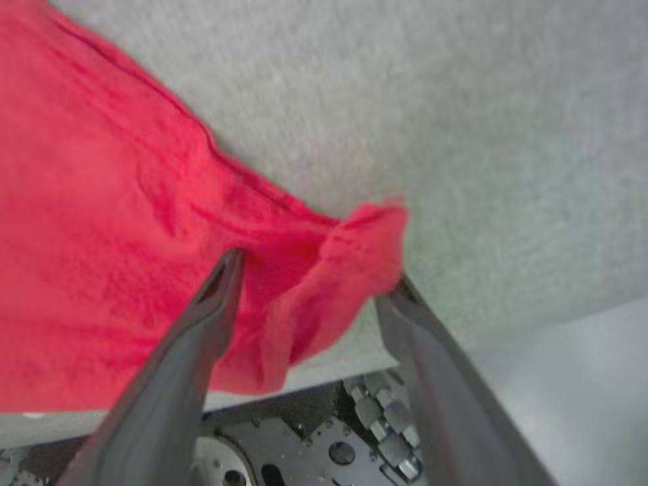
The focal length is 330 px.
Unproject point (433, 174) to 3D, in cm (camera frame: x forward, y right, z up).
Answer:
(9.8, 3.2, 2.0)

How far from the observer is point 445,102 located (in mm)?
93

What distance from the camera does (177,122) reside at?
107 millimetres

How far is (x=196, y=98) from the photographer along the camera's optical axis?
0.318ft

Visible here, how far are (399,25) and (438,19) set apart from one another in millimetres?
10

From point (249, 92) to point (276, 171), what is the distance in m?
0.024

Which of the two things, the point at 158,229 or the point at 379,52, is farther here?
the point at 158,229

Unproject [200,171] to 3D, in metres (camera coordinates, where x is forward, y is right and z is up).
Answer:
(0.108, -0.042, 0.024)

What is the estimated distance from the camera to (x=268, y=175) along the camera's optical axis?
0.101m

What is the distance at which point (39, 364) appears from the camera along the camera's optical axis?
133mm

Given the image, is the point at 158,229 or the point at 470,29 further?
the point at 158,229

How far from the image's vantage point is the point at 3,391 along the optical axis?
138mm

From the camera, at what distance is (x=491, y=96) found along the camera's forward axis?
9.1 cm

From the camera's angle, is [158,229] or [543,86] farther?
[158,229]

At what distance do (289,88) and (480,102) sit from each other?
53 mm

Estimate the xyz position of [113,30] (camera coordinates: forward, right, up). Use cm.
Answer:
(9.5, -6.6, 6.7)

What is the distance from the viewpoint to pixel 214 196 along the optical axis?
0.350ft

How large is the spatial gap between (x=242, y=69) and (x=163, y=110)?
3.3cm

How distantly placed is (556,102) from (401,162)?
1.72 inches

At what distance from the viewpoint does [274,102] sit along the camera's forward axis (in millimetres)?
95
